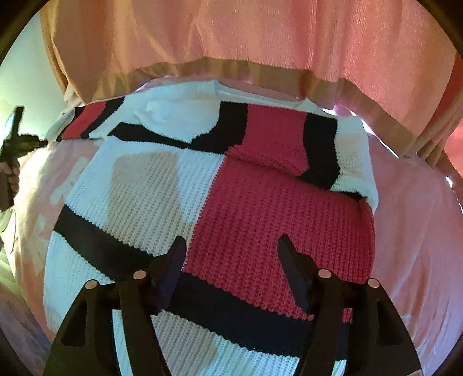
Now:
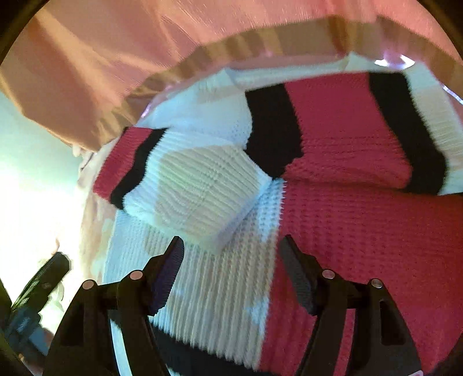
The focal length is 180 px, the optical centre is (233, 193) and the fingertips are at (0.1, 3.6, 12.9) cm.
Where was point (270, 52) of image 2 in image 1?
[251, 80]
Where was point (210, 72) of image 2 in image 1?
[203, 78]
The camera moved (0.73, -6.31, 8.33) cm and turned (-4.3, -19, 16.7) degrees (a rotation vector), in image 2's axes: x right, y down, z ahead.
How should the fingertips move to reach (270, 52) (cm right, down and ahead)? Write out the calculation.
Match in image 1: (251, 80)
Lens distortion: too large to triangulate
Depth by eye ≈ 20.6 cm
Right of the camera ≈ 5.8 cm
Down from the camera ≈ -21.7 cm
Offset = (right, down, depth) - fingertips = (5.8, -21.7, 20.6) - (0.1, 3.6, 12.9) = (5.7, -25.3, 7.7) cm
Between the fingers? no
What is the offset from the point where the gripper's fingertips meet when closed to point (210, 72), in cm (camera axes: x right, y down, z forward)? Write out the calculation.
Match in image 1: (203, 78)
Lens distortion: too large to triangulate
Depth by eye ≈ 24.6 cm
Right of the camera ≈ -3.8 cm
Down from the camera ≈ -20.2 cm
Offset = (right, down, depth) - fingertips = (-3.8, -20.2, 24.6) - (0.1, 3.6, 12.9) = (-3.9, -23.8, 11.7) cm
Between the fingers? no
